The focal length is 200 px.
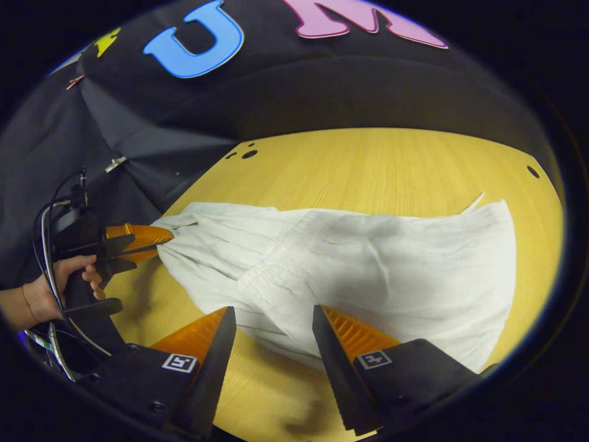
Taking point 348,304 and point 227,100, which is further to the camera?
point 227,100

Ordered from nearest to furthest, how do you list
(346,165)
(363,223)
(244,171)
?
(363,223) → (346,165) → (244,171)

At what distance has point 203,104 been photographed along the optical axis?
0.47 m

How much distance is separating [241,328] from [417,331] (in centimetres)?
18.0

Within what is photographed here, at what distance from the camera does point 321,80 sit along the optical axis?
0.38 m

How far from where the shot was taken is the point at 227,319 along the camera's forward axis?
0.13 metres

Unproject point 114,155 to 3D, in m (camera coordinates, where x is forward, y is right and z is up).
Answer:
(0.479, -0.683, 0.303)

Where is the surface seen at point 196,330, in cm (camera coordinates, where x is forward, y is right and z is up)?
(9.8, -6.2, -8.2)

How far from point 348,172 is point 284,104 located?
32.4 cm

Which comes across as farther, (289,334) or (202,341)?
(289,334)

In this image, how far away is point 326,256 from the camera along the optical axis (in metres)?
0.21

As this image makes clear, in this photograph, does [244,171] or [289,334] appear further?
[244,171]

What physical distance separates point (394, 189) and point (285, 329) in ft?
0.91

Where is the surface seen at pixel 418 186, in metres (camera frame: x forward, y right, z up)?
(0.281, 0.212, 0.067)

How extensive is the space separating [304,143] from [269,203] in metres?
0.28

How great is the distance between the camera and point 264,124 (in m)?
0.56

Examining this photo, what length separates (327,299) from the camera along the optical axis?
0.588 ft

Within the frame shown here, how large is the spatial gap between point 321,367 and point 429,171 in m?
0.38

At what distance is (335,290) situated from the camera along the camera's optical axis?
185 millimetres

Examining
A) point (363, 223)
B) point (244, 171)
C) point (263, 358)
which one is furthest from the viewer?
point (244, 171)

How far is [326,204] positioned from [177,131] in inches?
25.69

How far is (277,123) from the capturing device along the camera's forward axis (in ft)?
1.82

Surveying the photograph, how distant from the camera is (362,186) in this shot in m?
0.32
